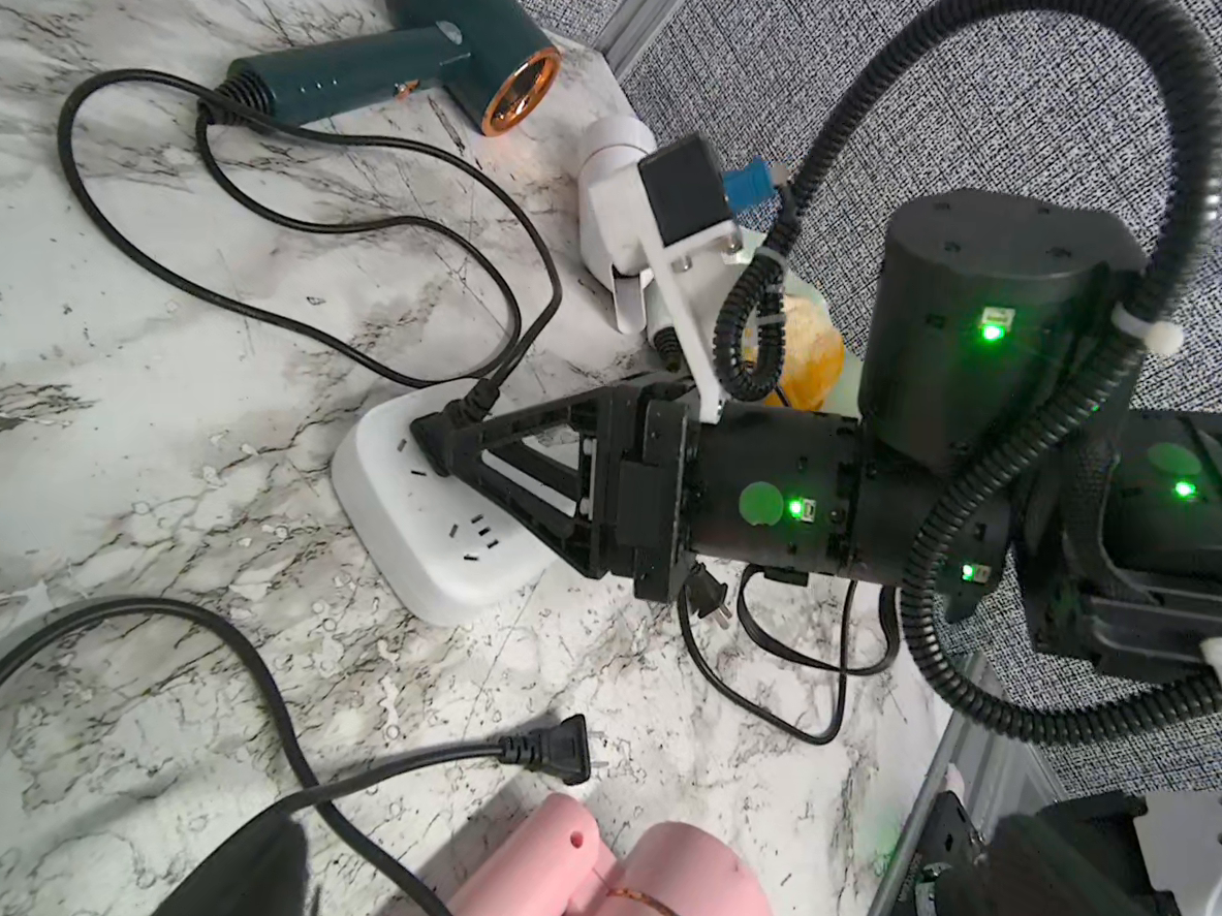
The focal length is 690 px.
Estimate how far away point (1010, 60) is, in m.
0.588
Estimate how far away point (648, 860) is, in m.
0.272
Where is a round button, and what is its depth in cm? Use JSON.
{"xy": [760, 502], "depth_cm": 21.6}
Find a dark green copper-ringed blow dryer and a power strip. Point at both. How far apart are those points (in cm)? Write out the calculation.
Dark green copper-ringed blow dryer: at (464, 41), depth: about 45.3 cm
Power strip: at (458, 558), depth: about 29.1 cm
Offset in the image plane: about 29.7 cm
Depth offset = 45.3 - 29.1 = 16.2 cm
Distance = sqrt(offset in the image plane^2 + depth offset^2) = sqrt(29.7^2 + 16.2^2) = 33.8 cm
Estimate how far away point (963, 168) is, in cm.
62.2
